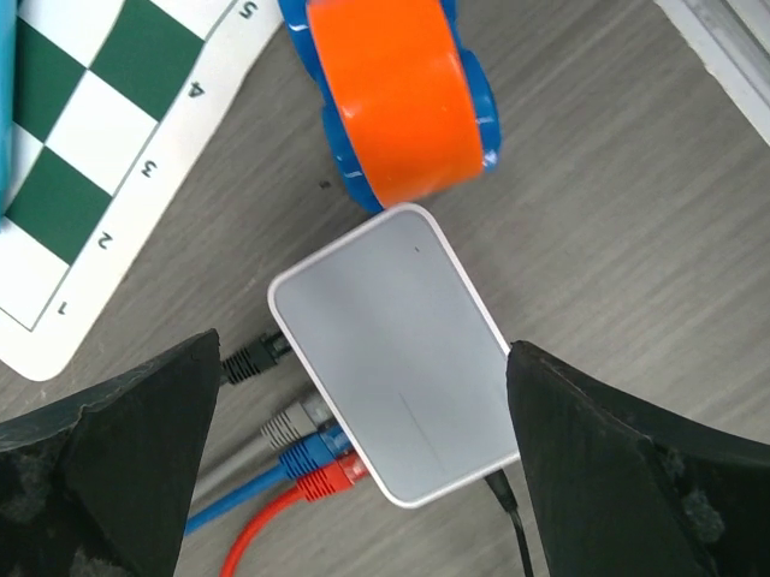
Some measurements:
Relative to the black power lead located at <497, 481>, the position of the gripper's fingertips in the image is higher.
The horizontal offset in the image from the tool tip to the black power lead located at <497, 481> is 2.2 in to the right.
